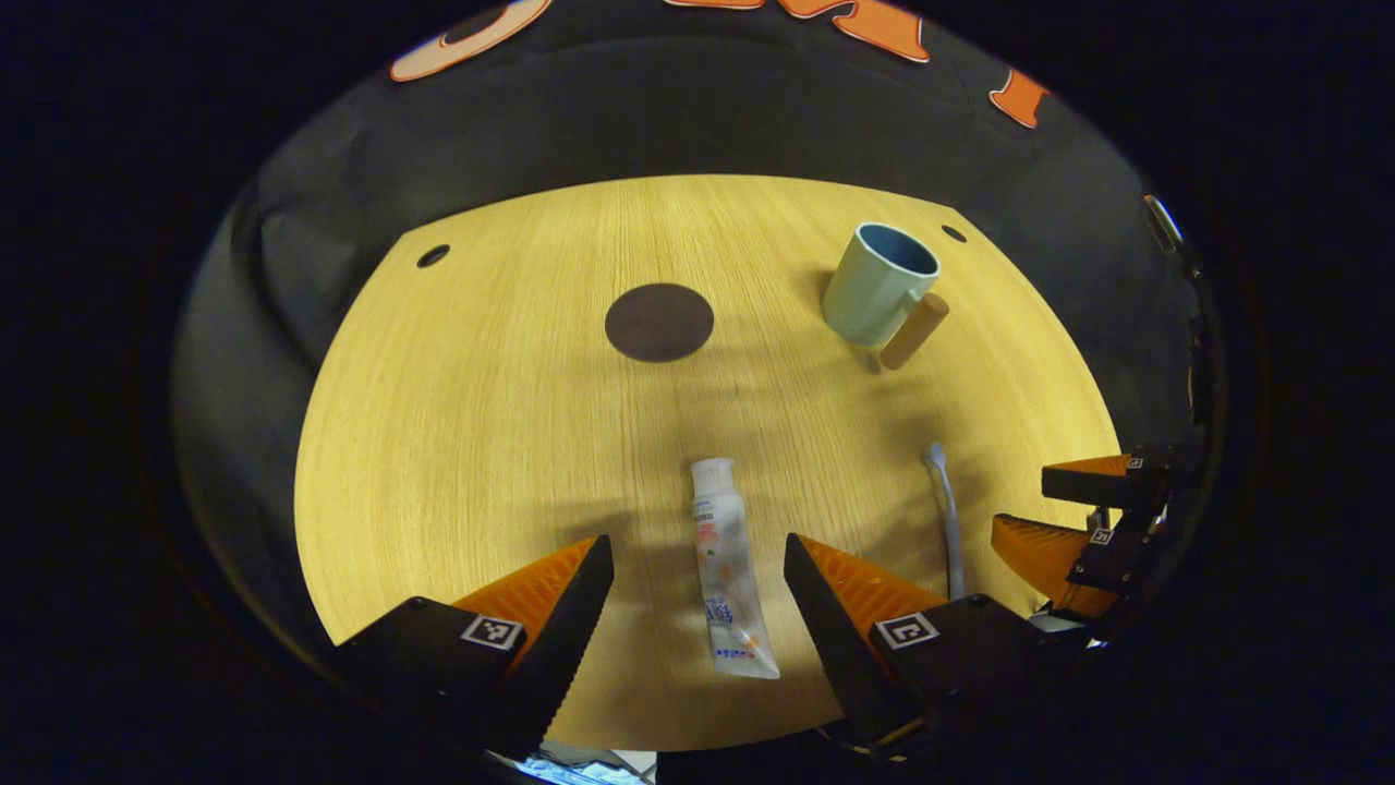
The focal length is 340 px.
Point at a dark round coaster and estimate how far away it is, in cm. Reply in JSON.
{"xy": [660, 312], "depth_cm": 27.8}
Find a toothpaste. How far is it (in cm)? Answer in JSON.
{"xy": [714, 514], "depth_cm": 18.6}
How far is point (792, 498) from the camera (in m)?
0.212
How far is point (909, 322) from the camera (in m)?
0.210
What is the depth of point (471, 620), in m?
0.062
